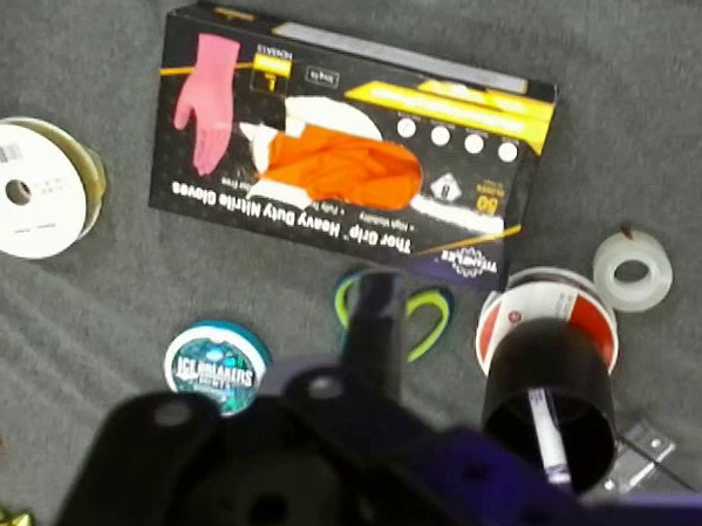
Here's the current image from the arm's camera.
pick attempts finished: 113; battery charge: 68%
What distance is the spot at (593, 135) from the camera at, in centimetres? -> 56.4 centimeters
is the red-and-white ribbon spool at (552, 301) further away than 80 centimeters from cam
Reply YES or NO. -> NO
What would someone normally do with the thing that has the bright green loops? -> Cut things like paper
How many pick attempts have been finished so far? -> So far, 113 pick attempts have been finished.
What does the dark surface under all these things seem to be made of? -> Grey fabric
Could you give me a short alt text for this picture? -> A robot gripper hovers over a dark grey cloth scattered with a glove box, spools, tape, scissors and other small items.
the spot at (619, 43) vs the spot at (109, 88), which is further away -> The spot at (109, 88)
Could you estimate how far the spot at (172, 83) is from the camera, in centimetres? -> 55.7 centimeters
